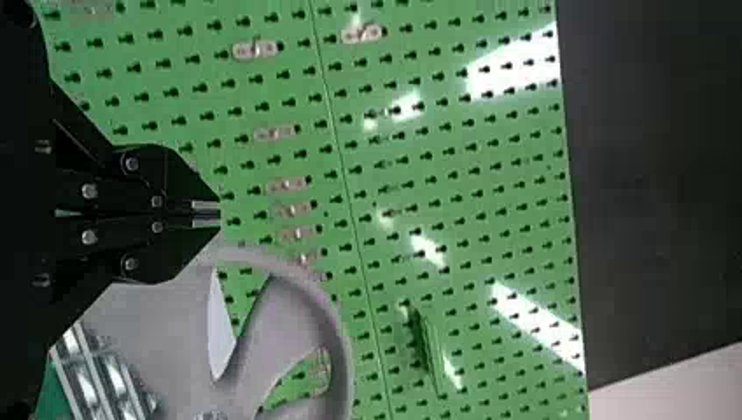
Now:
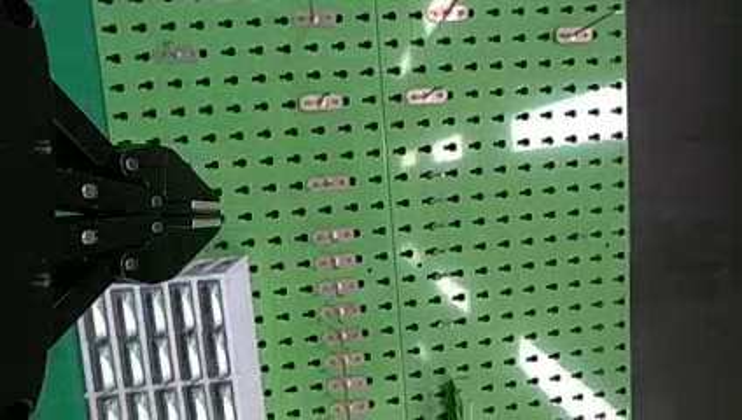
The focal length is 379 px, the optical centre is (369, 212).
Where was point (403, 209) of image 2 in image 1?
[351, 151]
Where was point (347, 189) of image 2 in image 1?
[294, 137]
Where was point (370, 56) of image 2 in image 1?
out of view
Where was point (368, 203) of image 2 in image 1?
[316, 148]
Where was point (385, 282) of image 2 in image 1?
[343, 225]
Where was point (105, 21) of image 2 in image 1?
out of view
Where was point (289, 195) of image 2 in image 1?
[235, 149]
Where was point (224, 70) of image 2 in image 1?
[147, 25]
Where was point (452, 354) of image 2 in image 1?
[414, 286]
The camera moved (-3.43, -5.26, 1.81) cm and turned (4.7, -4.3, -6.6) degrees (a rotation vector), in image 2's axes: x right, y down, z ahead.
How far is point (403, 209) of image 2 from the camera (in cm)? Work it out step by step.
Match in image 1: (351, 151)
Lens distortion: small
Without the rotation = (351, 151) rotated by (-4.7, 4.3, 6.6) degrees = (385, 182)
Disparity in y = 182 − 209 = -27 px
Pixels from centre = 182 − 212 = -30 px
Depth = (focal length × move down − pixels from centre × move ahead) / disparity = (379 × (-5.26) − (-30) × 1.81) / (-27) = (-1993.54 − (-54.3)) / (-27) = -1939.24 / (-27) = 71.8 cm
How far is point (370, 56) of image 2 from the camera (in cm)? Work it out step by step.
Match in image 1: out of view, so can't triangulate
Depth by eye ≈ 69.7 cm
